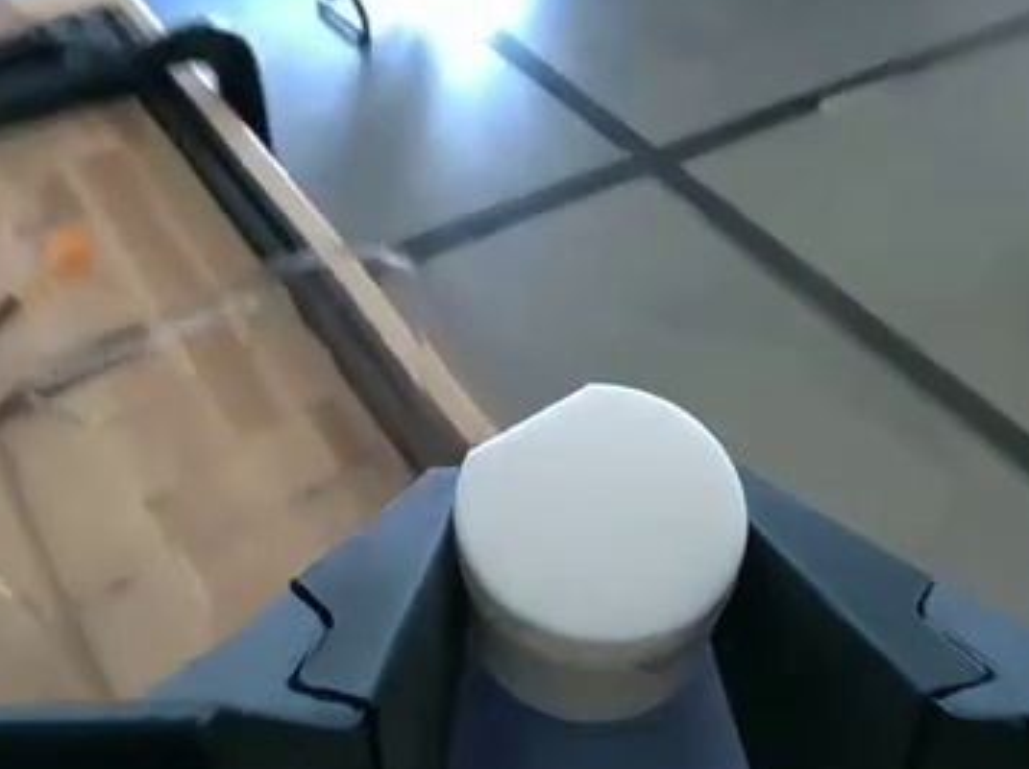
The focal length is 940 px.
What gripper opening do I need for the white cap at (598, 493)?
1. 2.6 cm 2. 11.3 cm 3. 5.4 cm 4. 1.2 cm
1.

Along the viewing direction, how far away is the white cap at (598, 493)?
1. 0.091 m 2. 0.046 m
1.

